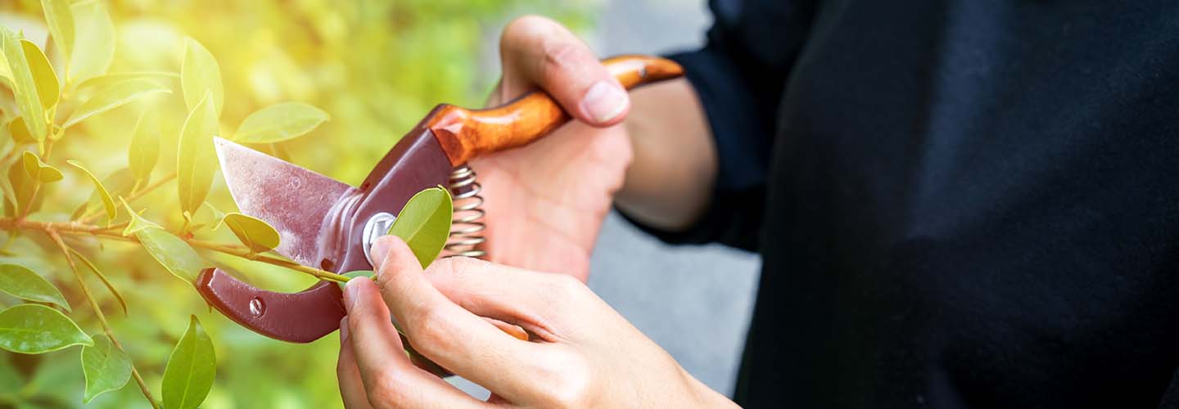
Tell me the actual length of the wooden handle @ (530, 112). 10.0cm
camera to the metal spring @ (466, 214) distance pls 54.2cm
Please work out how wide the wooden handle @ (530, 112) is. 1.8cm
